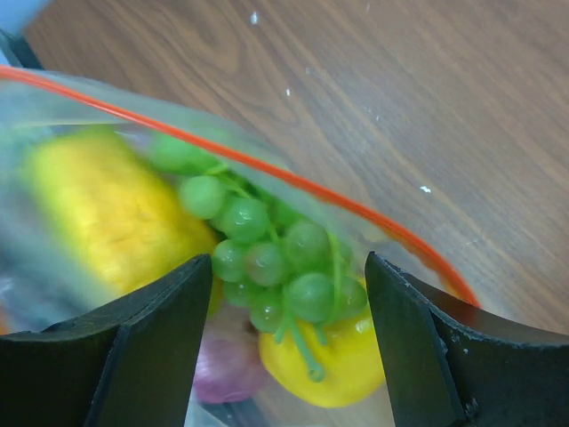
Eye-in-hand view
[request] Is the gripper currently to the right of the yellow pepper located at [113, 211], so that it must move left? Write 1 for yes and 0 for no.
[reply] 1
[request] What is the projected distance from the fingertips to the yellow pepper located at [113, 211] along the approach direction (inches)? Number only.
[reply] 1.1
